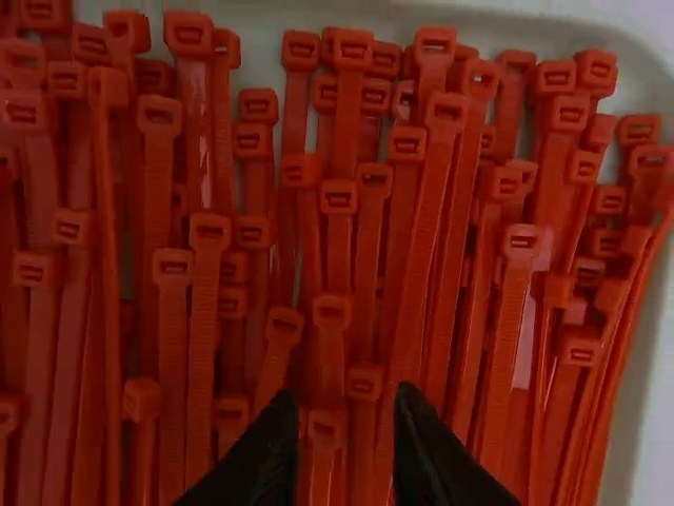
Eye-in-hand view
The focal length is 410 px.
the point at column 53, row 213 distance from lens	0.099 meters
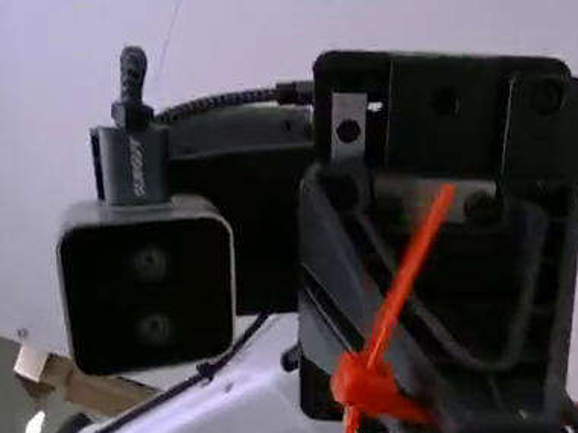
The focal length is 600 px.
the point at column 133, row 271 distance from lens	0.151 meters
